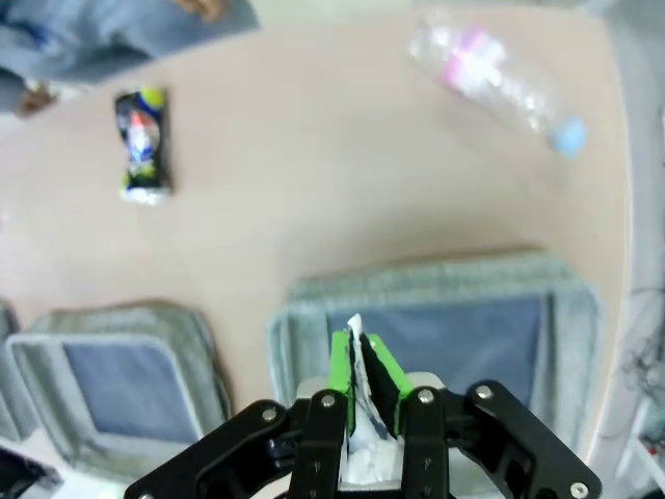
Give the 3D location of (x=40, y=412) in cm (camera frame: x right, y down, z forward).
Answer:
(-39.7, 20.9, 38.4)

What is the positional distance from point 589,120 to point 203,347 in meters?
0.449

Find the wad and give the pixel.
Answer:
(358,417)

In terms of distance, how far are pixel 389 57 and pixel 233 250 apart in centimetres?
23.5

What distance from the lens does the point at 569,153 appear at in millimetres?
275

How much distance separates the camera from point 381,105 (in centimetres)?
31.9

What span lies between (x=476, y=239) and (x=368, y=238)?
10.1 centimetres

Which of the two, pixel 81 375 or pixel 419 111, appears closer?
pixel 419 111

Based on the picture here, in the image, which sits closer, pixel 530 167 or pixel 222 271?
pixel 530 167

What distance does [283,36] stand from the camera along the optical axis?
315mm

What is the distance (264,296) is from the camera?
37.5cm

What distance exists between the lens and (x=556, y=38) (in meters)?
0.276

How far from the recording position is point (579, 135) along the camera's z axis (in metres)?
0.263

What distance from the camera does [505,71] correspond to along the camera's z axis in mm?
259

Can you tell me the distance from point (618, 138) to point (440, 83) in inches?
7.62

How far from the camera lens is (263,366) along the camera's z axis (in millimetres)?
393

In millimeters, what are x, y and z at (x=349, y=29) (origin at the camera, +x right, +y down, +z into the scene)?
(18, -210, 305)
